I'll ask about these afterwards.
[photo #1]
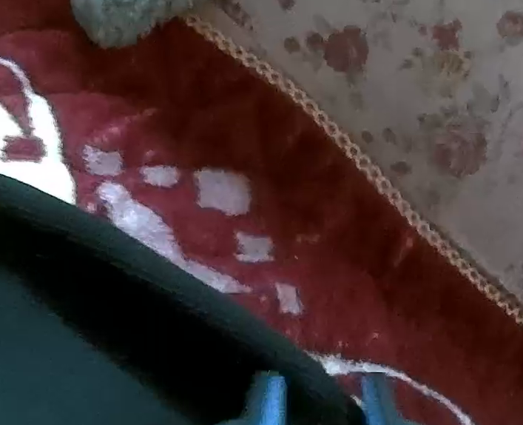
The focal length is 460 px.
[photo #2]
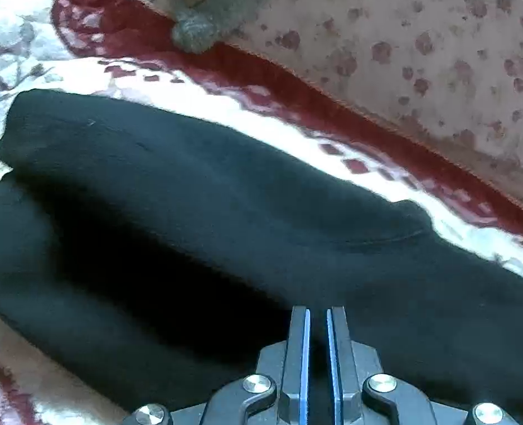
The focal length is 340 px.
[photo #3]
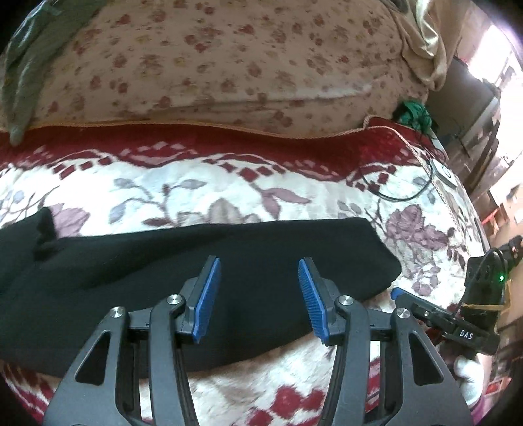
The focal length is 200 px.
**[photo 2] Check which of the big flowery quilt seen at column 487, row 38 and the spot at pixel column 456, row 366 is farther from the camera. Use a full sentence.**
Between the big flowery quilt seen at column 487, row 38 and the spot at pixel column 456, row 366, the object deeper in the scene is the big flowery quilt seen at column 487, row 38.

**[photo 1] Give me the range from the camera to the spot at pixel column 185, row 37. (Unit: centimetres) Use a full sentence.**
The spot at pixel column 185, row 37 sits 22.9 cm from the camera.

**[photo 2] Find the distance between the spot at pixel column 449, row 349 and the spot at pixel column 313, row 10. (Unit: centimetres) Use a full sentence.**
The spot at pixel column 313, row 10 lies at a distance from the spot at pixel column 449, row 349 of about 40.8 cm.

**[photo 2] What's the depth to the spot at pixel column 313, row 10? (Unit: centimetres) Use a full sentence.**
The z-distance from the camera to the spot at pixel column 313, row 10 is 38.2 cm.

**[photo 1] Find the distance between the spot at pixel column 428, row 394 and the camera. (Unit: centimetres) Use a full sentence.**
From the lens, the spot at pixel column 428, row 394 is about 18.0 cm away.

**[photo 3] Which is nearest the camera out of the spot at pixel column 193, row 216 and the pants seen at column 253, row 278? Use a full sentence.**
In the comparison between the spot at pixel column 193, row 216 and the pants seen at column 253, row 278, the closer to the camera is the pants seen at column 253, row 278.

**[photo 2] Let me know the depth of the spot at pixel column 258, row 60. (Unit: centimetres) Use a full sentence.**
The range from the camera to the spot at pixel column 258, row 60 is 40.5 cm.

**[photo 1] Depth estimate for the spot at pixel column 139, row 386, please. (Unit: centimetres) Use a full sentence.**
The range from the camera to the spot at pixel column 139, row 386 is 12.9 cm.

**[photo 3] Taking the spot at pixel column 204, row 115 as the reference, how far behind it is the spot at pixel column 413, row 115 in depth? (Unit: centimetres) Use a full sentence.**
From the camera, the spot at pixel column 413, row 115 is more distant than the spot at pixel column 204, row 115 by 9.8 cm.

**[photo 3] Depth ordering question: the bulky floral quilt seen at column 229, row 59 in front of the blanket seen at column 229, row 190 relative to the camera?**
No

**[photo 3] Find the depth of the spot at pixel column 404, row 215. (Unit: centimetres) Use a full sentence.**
The distance between the lens and the spot at pixel column 404, row 215 is 31.2 cm.

